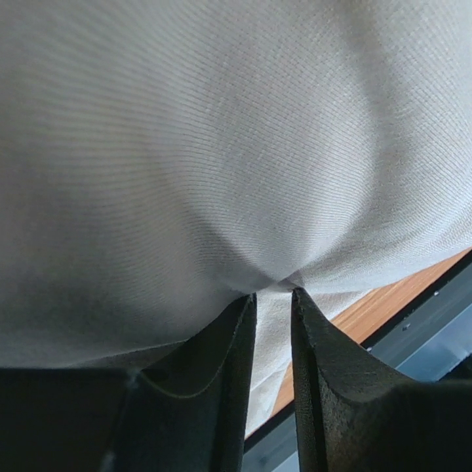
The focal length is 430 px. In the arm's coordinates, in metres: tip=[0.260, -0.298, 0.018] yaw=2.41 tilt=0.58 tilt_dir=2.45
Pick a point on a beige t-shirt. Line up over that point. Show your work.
Beige t-shirt: at (143, 147)
Spot straight below the gripper: (260, 279)
Offset right in the image ≈ -0.028 m
Offset up in the image ≈ 0.070 m
Image right, in the arm's axes = (cos(yaw), sin(yaw)) = (cos(2.41), sin(2.41)) = (-0.744, 0.668)
Image up, in the arm's axes = (-sin(yaw), cos(yaw)) = (-0.668, -0.744)
Move = offset right × image right + offset up × image up = -0.028 × (-0.744, 0.668) + 0.070 × (-0.668, -0.744) = (-0.026, -0.071) m
Goal = tip + move = (0.260, -0.298) + (-0.026, -0.071) = (0.234, -0.369) m
Distance to move = √((-0.026)² + (-0.071)²) = 0.076 m
Lined up already (within 0.02 m)? 0.076 ≥ 0.02, so no
